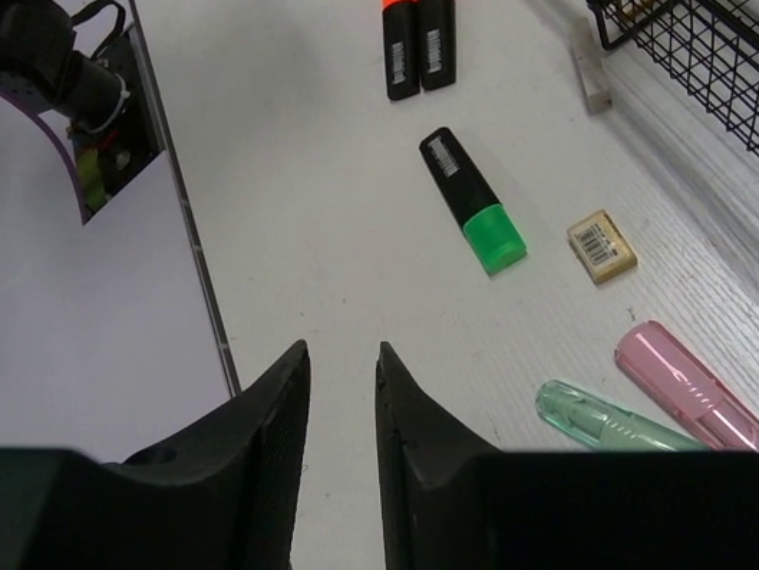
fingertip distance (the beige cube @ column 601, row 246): 19.5 centimeters
